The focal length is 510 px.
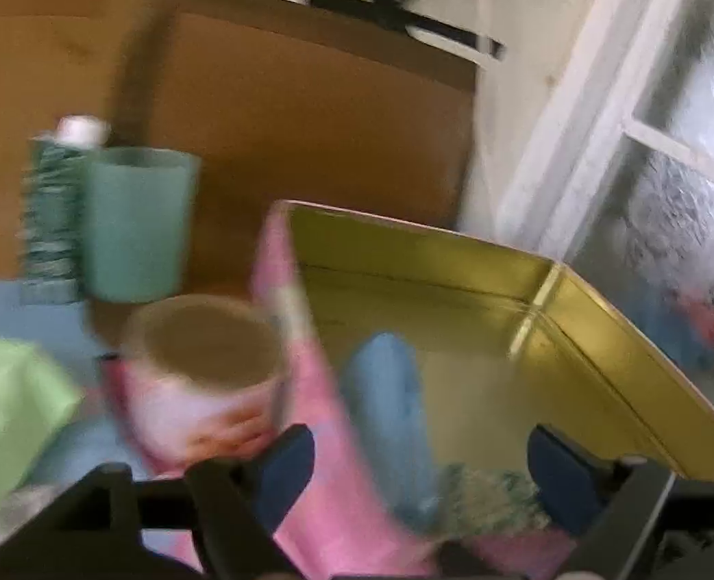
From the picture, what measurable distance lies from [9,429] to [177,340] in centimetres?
10.1

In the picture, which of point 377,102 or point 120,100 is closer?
point 120,100

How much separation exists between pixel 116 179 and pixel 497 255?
0.353m

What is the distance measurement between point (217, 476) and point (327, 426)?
120 millimetres

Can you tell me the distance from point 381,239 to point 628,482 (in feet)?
1.242

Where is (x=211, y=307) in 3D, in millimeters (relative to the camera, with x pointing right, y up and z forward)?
(-85, -9, 289)

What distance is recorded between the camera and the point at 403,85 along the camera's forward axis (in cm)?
45.1

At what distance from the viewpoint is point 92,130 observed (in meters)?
0.320

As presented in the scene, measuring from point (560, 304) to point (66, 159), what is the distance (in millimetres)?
470

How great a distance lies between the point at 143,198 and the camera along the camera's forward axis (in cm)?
33.3

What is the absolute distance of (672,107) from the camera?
48.8 cm

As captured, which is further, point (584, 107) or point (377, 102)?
point (584, 107)

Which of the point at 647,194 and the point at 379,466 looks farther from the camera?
the point at 647,194

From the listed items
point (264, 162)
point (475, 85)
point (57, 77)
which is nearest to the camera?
point (57, 77)

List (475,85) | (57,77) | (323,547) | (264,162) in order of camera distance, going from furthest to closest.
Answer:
1. (475,85)
2. (264,162)
3. (57,77)
4. (323,547)

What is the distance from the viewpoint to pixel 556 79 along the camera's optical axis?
1.851 ft

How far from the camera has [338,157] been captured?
46.0 centimetres

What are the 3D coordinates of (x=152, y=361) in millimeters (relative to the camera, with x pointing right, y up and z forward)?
(-100, -33, 234)

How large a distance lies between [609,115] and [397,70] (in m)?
0.293

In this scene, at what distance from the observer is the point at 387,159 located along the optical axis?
1.595ft

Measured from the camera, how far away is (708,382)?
0.458 meters

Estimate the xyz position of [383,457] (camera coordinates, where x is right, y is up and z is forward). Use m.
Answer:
(0.011, -0.075, 0.221)

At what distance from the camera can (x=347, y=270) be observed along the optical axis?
0.456m
